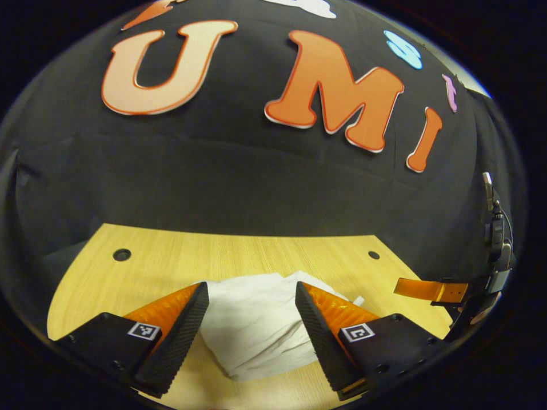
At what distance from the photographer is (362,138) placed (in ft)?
1.400

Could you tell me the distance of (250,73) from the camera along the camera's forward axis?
0.930 feet

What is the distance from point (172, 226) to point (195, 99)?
1.331ft

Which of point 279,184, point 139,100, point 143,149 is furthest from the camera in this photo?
point 279,184

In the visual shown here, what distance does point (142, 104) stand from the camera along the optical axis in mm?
256

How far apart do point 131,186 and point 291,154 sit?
42.4cm

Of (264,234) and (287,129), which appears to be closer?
(287,129)

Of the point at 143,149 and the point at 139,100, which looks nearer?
the point at 139,100

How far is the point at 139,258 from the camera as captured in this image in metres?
0.362

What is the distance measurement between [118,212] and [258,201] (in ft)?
1.402

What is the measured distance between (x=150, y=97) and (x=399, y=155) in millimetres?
728

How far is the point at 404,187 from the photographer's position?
1.925 ft

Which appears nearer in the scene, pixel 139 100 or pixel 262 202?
pixel 139 100

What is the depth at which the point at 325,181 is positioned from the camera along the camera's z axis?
19.38 inches

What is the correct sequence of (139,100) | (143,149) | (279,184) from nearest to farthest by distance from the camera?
(139,100), (143,149), (279,184)

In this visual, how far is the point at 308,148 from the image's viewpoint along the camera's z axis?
1.385 feet

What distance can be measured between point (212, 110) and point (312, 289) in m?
0.389

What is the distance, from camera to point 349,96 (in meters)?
0.349

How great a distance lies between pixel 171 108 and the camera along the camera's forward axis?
28.9 cm

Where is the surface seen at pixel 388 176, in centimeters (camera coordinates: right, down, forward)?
(39.8, -11.0, 53.5)

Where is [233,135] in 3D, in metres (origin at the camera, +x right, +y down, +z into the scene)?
(-0.084, -0.174, 0.366)

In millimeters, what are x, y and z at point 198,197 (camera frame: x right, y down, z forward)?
(-193, -22, 444)

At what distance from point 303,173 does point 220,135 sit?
232 millimetres
